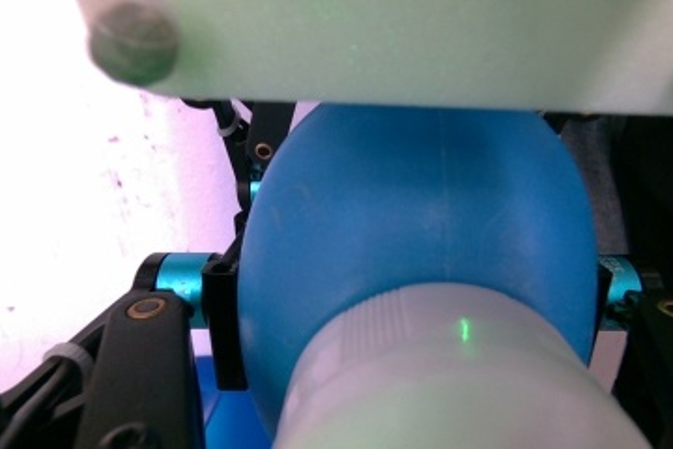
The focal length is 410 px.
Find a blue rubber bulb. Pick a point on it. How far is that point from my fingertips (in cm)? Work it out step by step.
Where the fingertips would meet: pixel (386, 251), depth ≈ 11.4 cm
Blue rubber bulb: pixel (414, 195), depth ≈ 7.3 cm
Ahead = object depth - fingertip depth = 7.3 - 11.4 = -4.1 cm
Right of the fingertips ≈ 0.2 cm
Down from the fingertips ≈ -1.3 cm
Straight-line distance = sqrt(ahead^2 + right^2 + down^2) = sqrt((-4.1)^2 + 0.2^2 + (-1.3)^2) = 4.3 cm
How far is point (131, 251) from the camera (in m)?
0.31
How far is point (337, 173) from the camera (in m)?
0.08
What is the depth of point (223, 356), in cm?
9.7
